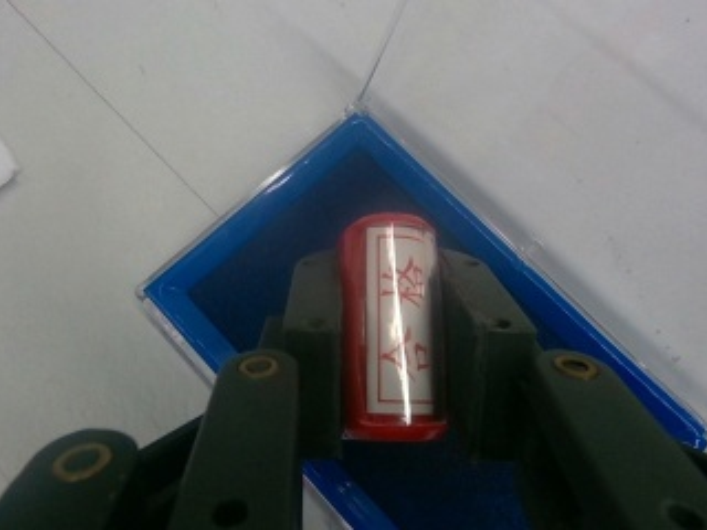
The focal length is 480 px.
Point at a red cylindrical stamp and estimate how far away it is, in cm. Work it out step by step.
Pixel: (387, 252)
Endpoints: (386, 214), (395, 439)
Size in the image = √((395 − 386)² + (439 − 214)²) = 225 px
Physical size ≈ 4.1 cm
Distance from the camera = focal length × physical size ÷ size in the image = 480 × 4.1 ÷ 225 = 8.7 cm
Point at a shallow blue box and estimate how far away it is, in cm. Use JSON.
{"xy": [398, 484], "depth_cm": 12.0}
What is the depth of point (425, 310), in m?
0.09
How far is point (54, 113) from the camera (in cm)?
15.9
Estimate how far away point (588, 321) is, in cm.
13.0
